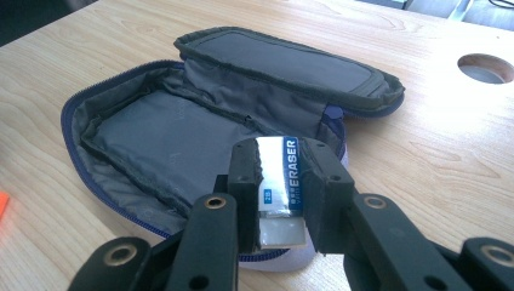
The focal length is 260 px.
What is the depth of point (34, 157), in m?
0.24
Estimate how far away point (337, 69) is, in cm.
22.9
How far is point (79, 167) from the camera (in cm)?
17.4
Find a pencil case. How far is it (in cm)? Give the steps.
Pixel: (154, 124)
Opposite edges: (82, 177), (349, 59)
Apparent size = sqrt((349 - 82)^2 + (177 - 59)^2) = 292 px
True size: about 24.2 cm
Distance from the camera = focal length * true size / apparent size = 260 * 24.2 / 292 = 21.5 cm
